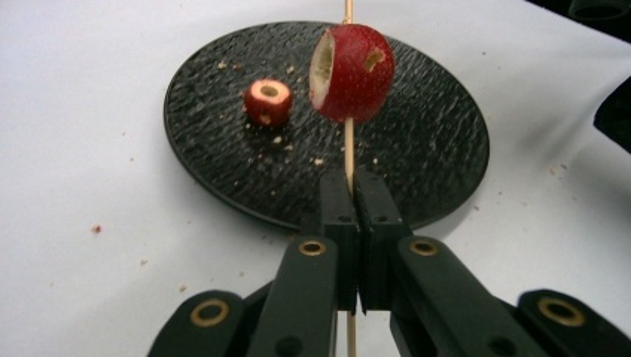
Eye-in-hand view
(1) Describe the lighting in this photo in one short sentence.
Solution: The scene is evenly and brightly lit, with soft shadows on the white surface.
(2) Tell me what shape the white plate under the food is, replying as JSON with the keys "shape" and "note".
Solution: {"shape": "round", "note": "The plate is black, not white."}
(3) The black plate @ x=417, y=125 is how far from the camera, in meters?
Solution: ~0.224 m
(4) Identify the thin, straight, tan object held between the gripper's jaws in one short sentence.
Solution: It is a thin stick that looks like a wooden skewer.
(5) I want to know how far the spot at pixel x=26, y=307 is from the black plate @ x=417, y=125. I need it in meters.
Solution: ~0.232 m
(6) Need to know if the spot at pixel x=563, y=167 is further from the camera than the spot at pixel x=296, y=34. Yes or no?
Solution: no
